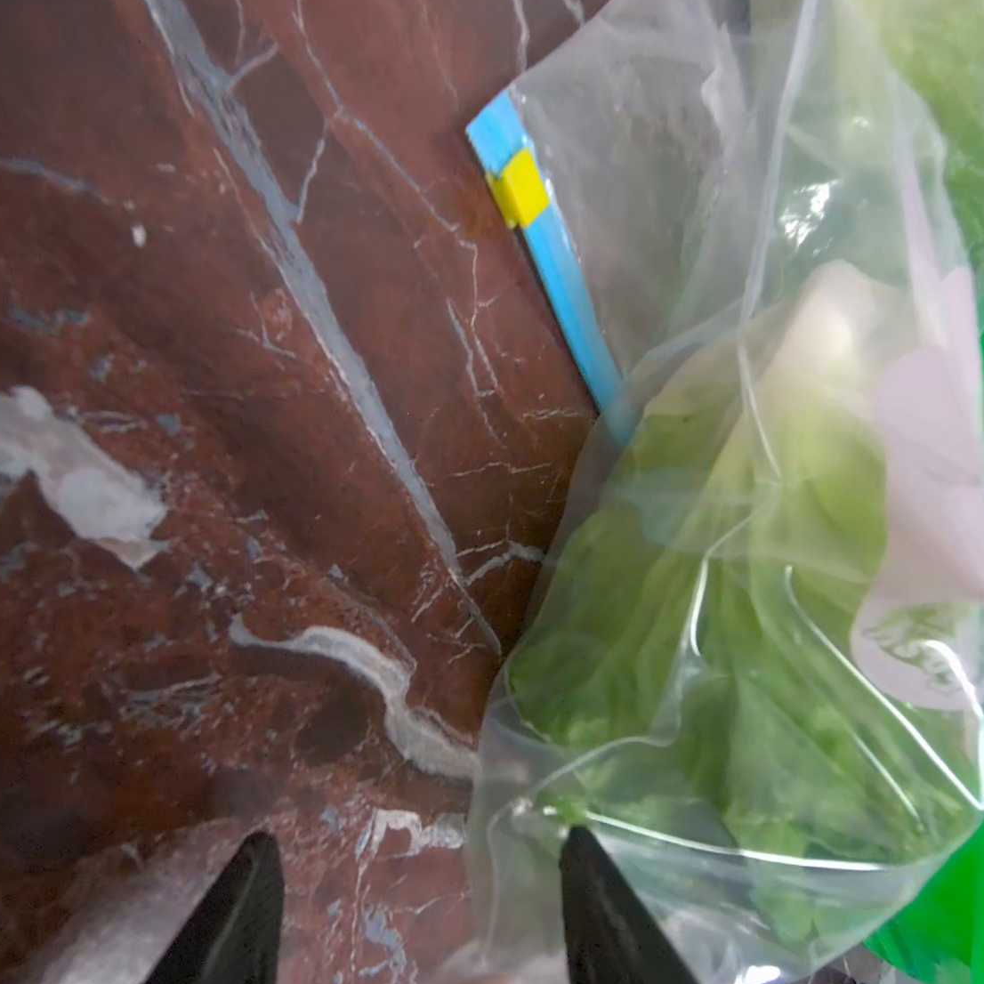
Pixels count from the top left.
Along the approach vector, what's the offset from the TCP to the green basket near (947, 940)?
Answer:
6.5 centimetres
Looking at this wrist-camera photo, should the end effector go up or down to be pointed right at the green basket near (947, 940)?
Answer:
down
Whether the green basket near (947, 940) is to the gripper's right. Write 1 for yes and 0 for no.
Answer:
1
